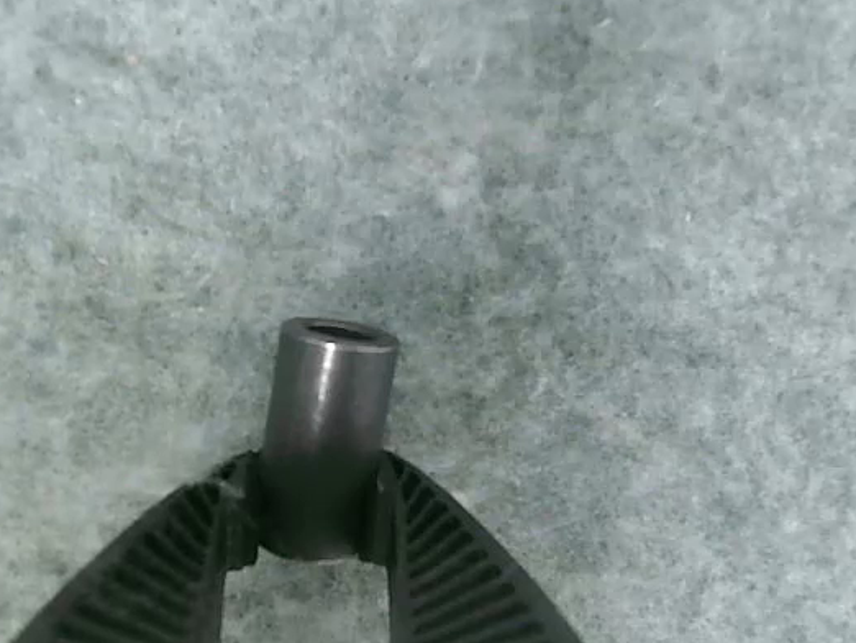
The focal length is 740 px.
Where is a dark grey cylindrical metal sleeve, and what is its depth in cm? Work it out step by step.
Position in the image: (335, 364)
Endpoints: (265, 431), (380, 449)
Size in pixels = √((380 - 265)² + (449 - 431)²) = 116 px
Real size ≈ 1.9 cm
Depth = focal length · real size / size in pixels = 740 · 1.9 / 116 = 12.1 cm
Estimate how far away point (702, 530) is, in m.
0.152
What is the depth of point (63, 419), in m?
0.132
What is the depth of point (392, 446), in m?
0.141
